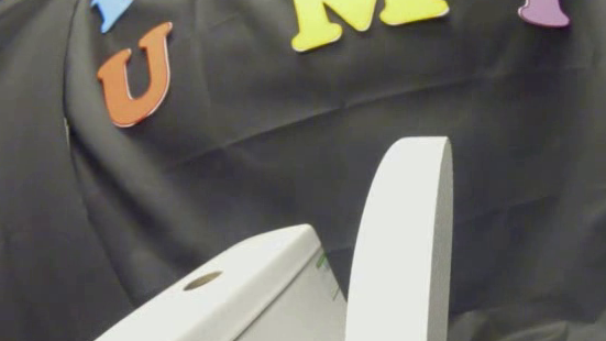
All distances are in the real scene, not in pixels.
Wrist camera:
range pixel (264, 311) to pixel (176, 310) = 0.092 metres
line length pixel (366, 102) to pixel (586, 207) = 0.696 metres
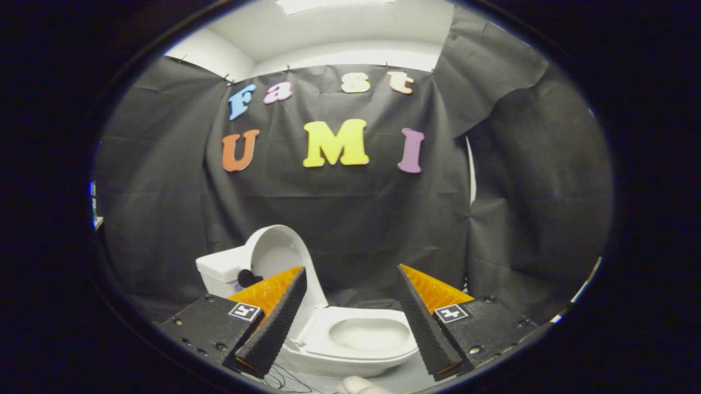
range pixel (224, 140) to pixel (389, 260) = 1.606 metres
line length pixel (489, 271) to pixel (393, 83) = 1.517 metres
